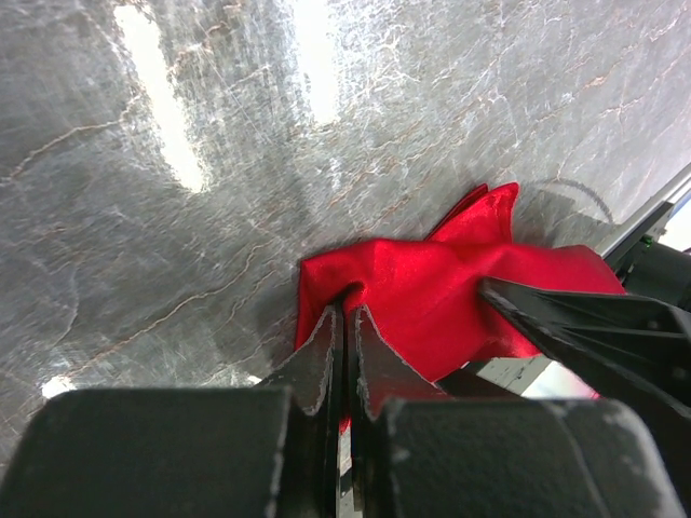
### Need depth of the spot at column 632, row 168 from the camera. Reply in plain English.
34.4 cm from the camera.

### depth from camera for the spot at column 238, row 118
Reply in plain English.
The depth is 10.3 cm.

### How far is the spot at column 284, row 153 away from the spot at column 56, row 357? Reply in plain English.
About 7.5 cm.

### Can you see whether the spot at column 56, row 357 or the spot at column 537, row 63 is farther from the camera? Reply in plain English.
I think the spot at column 537, row 63.

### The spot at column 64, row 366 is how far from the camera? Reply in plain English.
The depth is 10.1 cm.

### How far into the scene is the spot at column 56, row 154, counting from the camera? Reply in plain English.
It's 8.2 cm away.

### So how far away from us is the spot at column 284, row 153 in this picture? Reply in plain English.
That's 11.6 cm.

